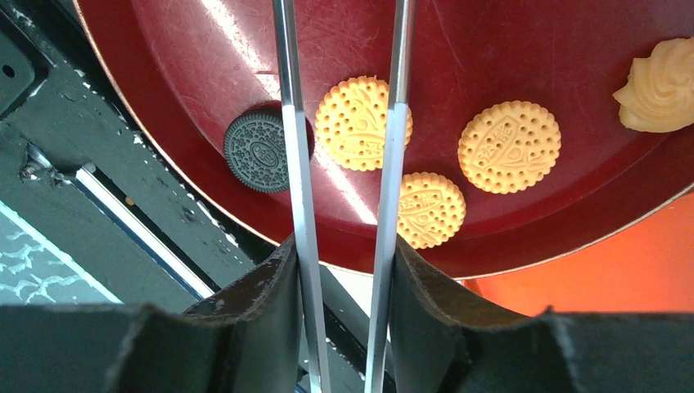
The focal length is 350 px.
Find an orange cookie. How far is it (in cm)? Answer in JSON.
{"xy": [509, 143], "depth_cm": 17.1}
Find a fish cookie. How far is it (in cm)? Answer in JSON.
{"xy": [432, 202], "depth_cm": 19.2}
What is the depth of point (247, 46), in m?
0.17
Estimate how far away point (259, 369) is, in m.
0.06
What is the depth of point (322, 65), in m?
0.17
